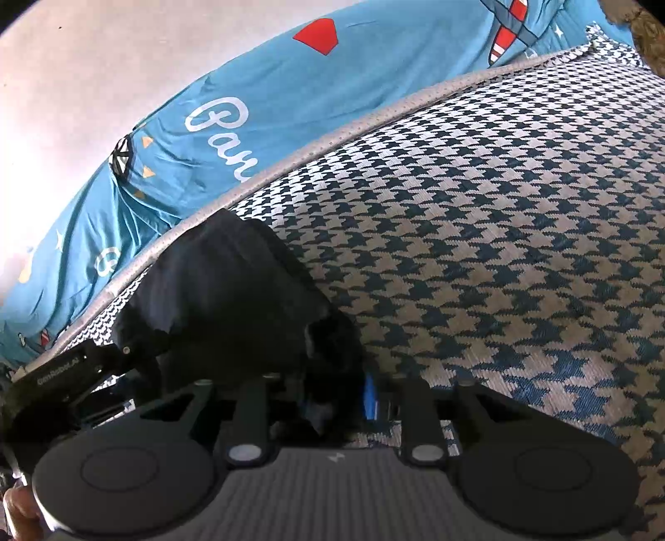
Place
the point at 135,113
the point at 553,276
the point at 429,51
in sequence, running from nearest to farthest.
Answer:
the point at 553,276, the point at 429,51, the point at 135,113

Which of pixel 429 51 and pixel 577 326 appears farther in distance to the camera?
pixel 429 51

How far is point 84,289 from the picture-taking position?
0.420 meters

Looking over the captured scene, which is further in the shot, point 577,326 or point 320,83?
point 320,83

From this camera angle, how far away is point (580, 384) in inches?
4.22

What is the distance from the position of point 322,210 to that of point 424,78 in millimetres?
260

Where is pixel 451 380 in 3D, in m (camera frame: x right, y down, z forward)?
(0.057, 0.045, 0.143)

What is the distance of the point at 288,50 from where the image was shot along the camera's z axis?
1.019 feet

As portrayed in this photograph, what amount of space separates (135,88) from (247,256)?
0.428m

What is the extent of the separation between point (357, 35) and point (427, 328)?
383 mm

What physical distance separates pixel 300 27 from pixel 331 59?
0.241ft

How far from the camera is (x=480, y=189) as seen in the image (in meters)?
0.210

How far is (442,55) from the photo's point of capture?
12.63 inches

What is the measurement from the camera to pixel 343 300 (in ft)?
0.666

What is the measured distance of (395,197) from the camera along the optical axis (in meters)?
0.241

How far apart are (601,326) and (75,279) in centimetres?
67.3

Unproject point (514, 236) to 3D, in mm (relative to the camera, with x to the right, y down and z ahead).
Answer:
(114, -34, 173)

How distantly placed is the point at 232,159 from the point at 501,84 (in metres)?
0.372

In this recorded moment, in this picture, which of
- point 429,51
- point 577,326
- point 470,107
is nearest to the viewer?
point 577,326

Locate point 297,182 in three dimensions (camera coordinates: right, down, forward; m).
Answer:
(-0.042, -0.118, 0.326)

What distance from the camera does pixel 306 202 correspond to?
29.1 centimetres

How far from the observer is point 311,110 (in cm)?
34.8

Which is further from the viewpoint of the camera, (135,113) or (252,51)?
(135,113)
